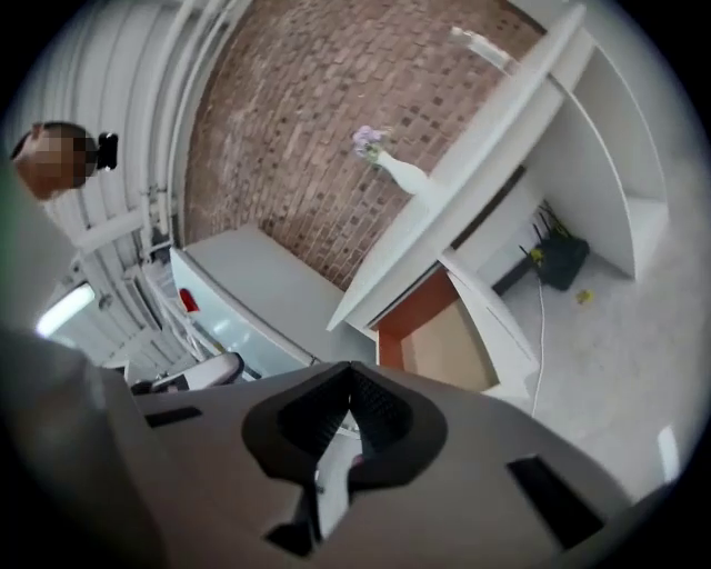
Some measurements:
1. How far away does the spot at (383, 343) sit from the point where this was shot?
491 mm
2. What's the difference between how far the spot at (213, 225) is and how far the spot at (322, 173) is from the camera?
398 mm
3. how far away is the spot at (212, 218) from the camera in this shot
1169 mm
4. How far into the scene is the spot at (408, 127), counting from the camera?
593 mm
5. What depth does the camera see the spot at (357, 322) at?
495 mm
